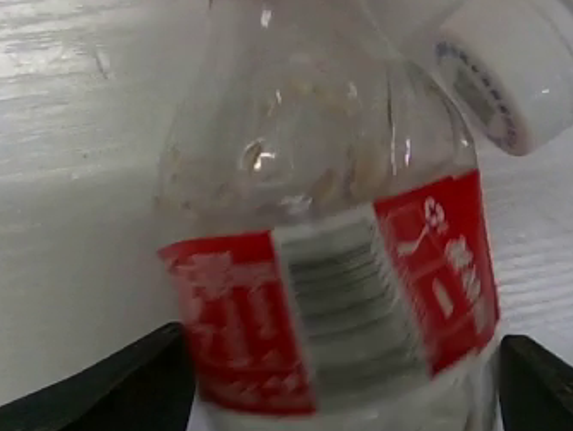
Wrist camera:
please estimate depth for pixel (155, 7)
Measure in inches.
Approximately 5.6in.

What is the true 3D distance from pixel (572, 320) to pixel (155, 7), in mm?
Around 128mm, point to point.

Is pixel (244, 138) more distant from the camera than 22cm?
No.

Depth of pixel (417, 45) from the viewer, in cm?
It's roughly 15.2cm from the lens.

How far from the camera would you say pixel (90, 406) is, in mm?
Looks like 99mm.

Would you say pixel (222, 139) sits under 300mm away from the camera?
Yes.

